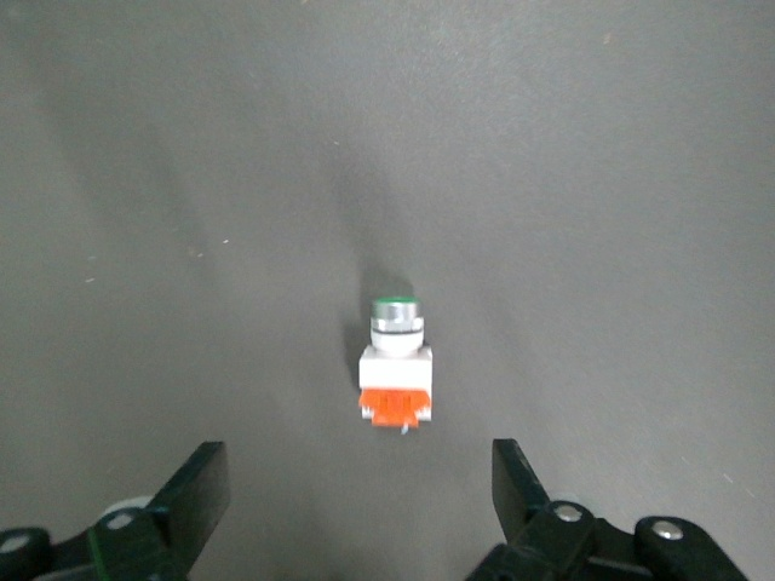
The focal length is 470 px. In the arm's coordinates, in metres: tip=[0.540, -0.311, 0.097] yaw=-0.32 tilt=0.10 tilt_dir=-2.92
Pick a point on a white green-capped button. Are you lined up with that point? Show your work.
White green-capped button: pixel (396, 358)
Spot straight below the gripper: (383, 397)
Error right in the picture ≈ 0.007 m
Error up in the picture ≈ 0.020 m
Picture right, in the arm's axes = (cos(yaw), sin(yaw)) = (cos(-0.32), sin(-0.32)) = (0.949, -0.315)
Picture up, in the arm's axes = (-sin(yaw), cos(yaw)) = (0.315, 0.949)
Move = error right × picture right + error up × picture up = 0.007 × (0.949, -0.315) + 0.020 × (0.315, 0.949) = (0.013, 0.017) m
Goal = tip + move = (0.540, -0.311) + (0.013, 0.017) = (0.553, -0.294) m
Length of the move = √(0.013² + 0.017²) = 0.021 m
Lined up (within 0.02 m)? 0.021 ≥ 0.02, so no
